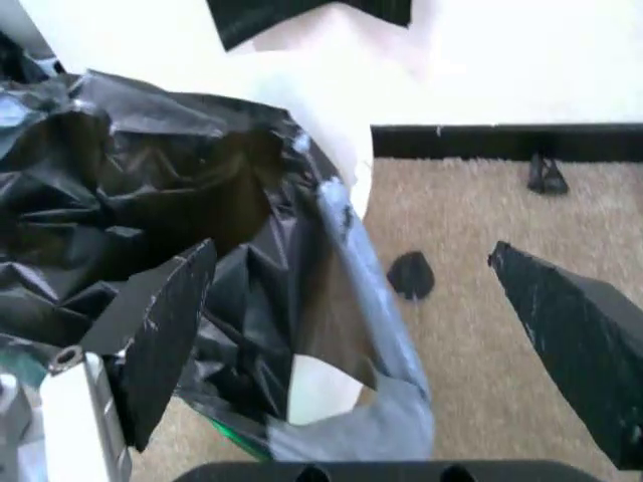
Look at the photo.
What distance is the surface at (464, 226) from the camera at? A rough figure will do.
50 cm
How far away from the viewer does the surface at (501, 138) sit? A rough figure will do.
53 cm
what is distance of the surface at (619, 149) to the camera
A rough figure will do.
48 cm
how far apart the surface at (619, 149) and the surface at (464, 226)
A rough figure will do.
24 cm
